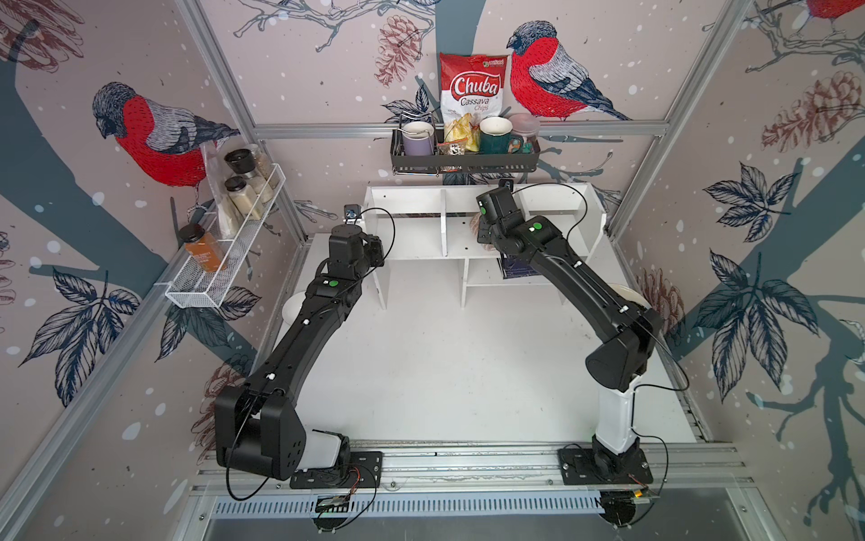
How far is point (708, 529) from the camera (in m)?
0.682
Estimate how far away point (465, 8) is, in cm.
76.4
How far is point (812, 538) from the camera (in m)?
0.613
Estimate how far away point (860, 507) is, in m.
0.544
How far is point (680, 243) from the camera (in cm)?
93.4
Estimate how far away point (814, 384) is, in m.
0.608
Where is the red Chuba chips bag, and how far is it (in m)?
(472, 84), 0.796 m
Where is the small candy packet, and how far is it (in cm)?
(457, 147), 85.9 cm
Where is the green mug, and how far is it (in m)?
(495, 135), 0.807 m
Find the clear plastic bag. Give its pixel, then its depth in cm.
(214, 158), 73.8 cm
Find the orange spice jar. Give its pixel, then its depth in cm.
(201, 245), 66.4 cm
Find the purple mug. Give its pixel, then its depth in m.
(417, 135), 0.815 m
